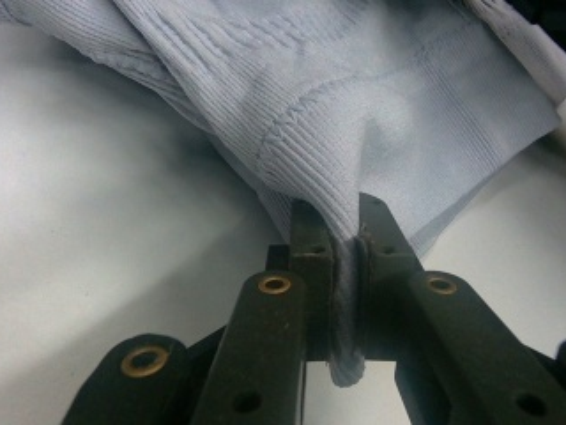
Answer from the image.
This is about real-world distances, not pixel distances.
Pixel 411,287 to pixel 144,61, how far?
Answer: Approximately 3.6 in
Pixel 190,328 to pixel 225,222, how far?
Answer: Approximately 1.4 in
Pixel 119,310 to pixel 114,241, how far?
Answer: Approximately 0.8 in
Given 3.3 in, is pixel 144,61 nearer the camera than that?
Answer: No
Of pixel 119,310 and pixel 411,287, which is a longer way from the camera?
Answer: Pixel 119,310
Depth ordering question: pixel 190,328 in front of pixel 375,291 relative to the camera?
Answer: No
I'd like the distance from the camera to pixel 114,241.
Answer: Approximately 4.6 in
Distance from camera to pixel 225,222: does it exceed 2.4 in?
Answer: Yes
